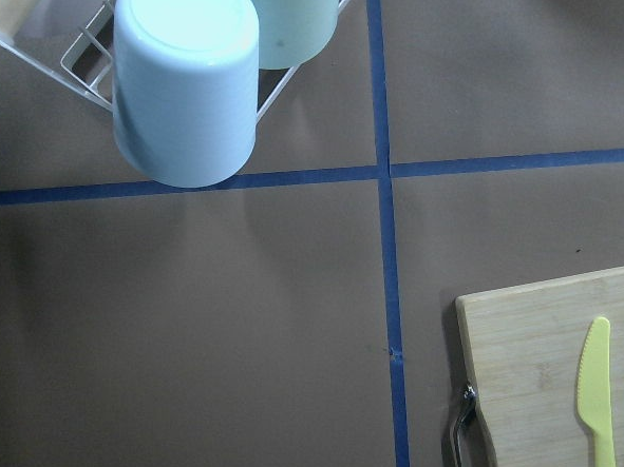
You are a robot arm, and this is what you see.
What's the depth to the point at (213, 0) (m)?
It's 0.200m away.
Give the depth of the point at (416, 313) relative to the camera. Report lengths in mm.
Its depth is about 350mm.
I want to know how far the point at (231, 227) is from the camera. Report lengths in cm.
The point at (231, 227) sits about 34.6cm away.
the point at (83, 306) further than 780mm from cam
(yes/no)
no
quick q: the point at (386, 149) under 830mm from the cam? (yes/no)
yes
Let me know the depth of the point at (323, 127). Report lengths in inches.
13.7in or so.
